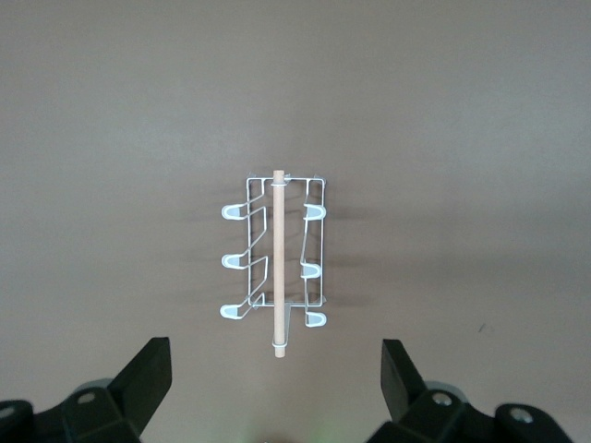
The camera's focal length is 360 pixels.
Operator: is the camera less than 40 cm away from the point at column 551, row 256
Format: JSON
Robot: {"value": false}
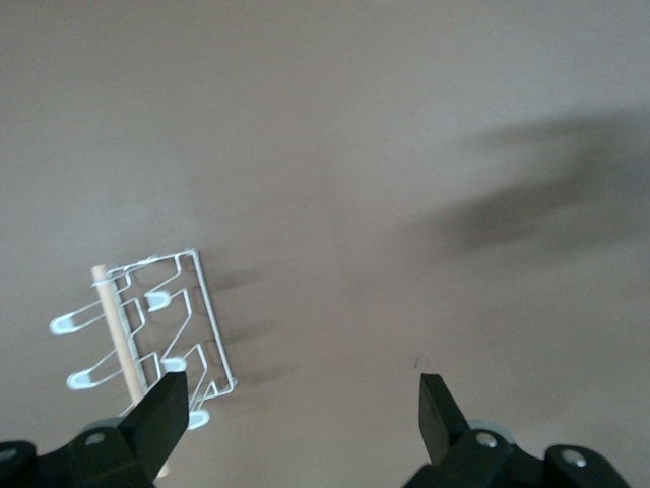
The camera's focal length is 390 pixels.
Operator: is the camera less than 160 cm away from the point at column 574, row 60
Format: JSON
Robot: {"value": true}
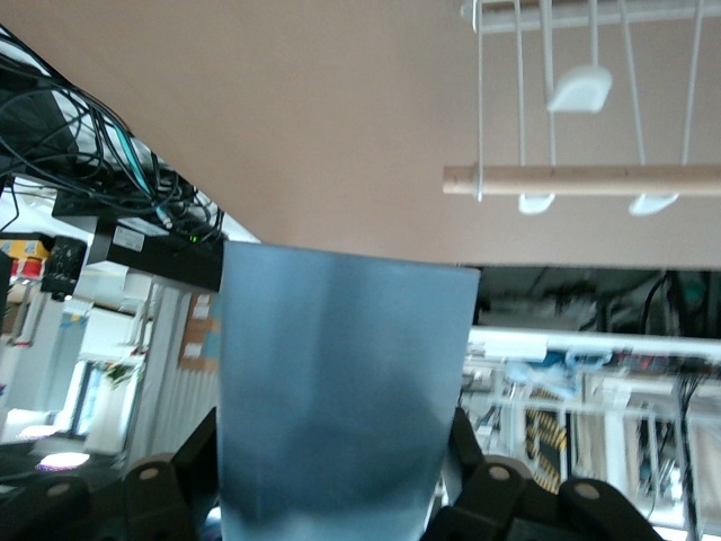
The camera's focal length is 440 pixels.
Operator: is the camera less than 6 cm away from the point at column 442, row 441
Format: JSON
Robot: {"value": false}
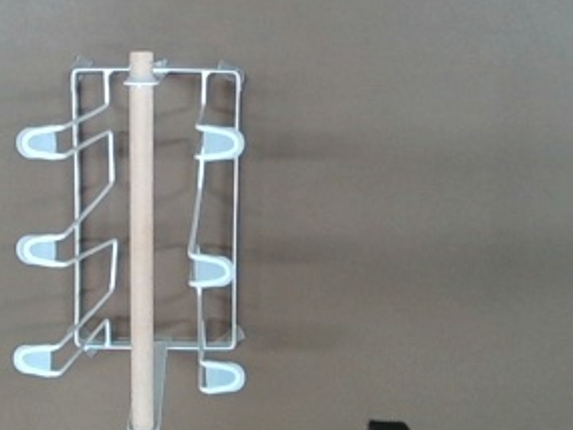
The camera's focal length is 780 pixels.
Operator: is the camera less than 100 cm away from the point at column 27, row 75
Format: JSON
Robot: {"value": true}
